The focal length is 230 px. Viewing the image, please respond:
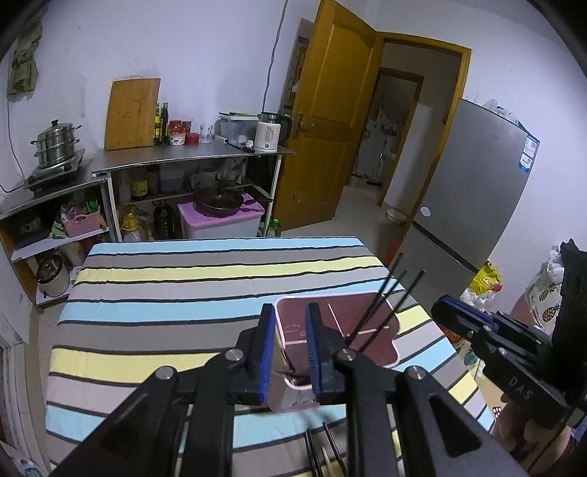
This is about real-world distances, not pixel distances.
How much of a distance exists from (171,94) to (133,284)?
1.306 metres

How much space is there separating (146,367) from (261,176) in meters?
1.524

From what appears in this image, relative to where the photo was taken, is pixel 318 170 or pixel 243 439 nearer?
pixel 243 439

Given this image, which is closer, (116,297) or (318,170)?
(116,297)

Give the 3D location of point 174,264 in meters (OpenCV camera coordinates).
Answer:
(-0.247, 0.052, 0.432)

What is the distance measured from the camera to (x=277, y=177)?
1.446 metres

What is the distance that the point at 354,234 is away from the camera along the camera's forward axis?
2198 millimetres

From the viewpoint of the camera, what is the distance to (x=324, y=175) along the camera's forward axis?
1.903m

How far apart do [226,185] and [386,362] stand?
4.943 feet

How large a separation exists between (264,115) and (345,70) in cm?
80.7

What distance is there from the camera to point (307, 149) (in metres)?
1.612

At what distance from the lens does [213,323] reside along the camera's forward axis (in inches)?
13.18

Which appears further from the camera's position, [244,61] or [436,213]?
[244,61]

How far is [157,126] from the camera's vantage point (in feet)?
3.611

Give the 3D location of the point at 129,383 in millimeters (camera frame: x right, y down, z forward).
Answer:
(-223, 194, 206)

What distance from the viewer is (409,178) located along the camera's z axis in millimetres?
2675

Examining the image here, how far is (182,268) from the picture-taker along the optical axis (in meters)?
0.427

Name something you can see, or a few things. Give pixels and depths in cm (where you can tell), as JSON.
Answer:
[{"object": "pink caddy", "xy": [382, 362]}, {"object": "striped bench", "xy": [172, 293], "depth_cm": 36.3}]
